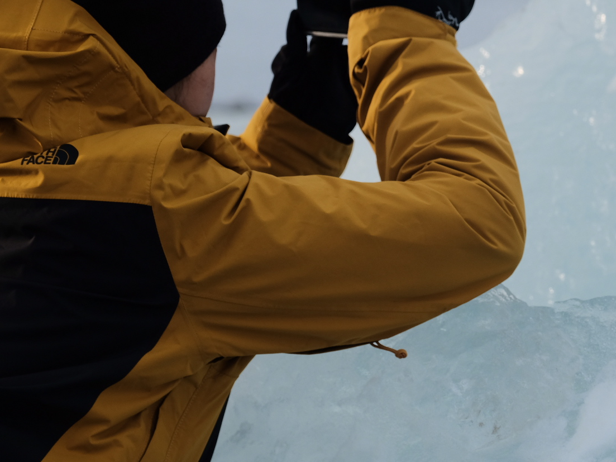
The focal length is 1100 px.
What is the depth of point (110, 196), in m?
0.82
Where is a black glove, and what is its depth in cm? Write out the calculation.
Position in the image: (314, 82)
Edges: (287, 19), (346, 144)
Size in pixels = √((346 − 287)² + (144 − 19)²) = 138 px
True size ≈ 14.6 cm
Distance from the camera = focal length × true size ÷ size in pixels = 1100 × 14.6 ÷ 138 = 116.4 cm
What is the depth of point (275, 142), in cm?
117.9
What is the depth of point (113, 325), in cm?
82.8
